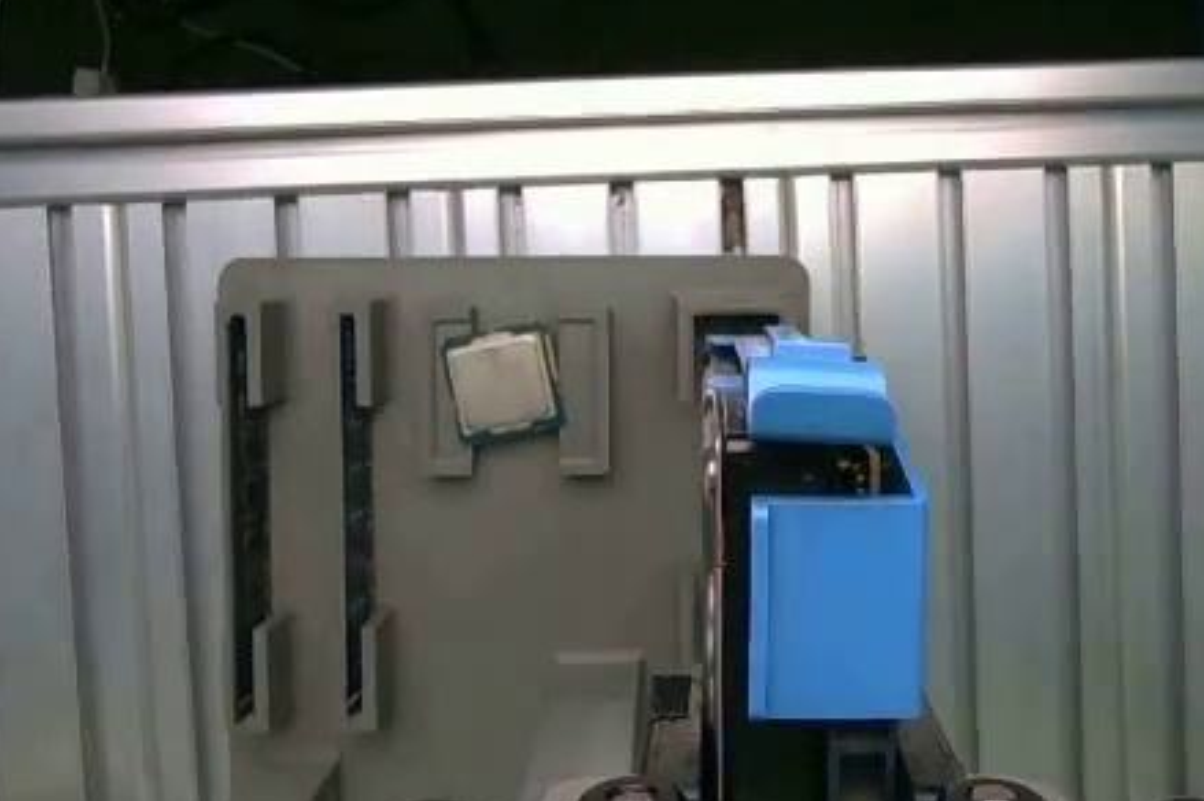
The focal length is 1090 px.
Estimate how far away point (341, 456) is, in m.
0.371
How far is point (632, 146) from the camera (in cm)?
39.2
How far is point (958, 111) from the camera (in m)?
0.397
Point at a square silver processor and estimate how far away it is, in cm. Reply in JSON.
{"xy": [500, 371], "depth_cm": 37.1}
